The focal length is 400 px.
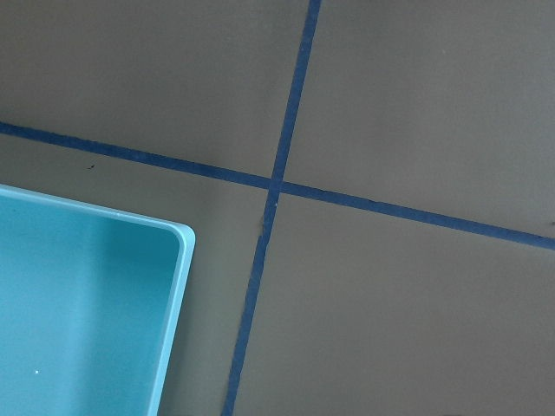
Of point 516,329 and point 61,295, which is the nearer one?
point 61,295

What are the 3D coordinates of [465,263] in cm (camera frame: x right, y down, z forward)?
(17.2, 5.2, 36.9)

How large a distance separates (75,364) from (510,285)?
398 mm

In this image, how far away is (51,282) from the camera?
34.9cm

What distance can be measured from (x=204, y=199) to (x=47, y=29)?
0.659 feet

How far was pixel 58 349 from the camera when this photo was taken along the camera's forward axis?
0.350m

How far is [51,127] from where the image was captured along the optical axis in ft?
1.147

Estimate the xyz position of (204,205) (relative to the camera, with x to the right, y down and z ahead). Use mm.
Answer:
(-66, -1, 357)

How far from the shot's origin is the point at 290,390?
36.3cm

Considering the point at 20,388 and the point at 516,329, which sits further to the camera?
the point at 516,329

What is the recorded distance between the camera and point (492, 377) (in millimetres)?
372

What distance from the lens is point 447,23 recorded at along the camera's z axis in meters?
0.364

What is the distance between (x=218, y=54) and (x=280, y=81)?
0.060m

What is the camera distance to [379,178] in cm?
36.4

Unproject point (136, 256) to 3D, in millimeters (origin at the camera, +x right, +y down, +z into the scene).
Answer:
(-125, 43, 352)

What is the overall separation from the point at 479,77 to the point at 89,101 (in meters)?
0.351

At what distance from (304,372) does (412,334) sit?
0.342 ft

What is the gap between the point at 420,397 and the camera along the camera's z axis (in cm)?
36.9

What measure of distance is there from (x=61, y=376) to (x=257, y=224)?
0.217m

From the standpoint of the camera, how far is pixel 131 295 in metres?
0.352
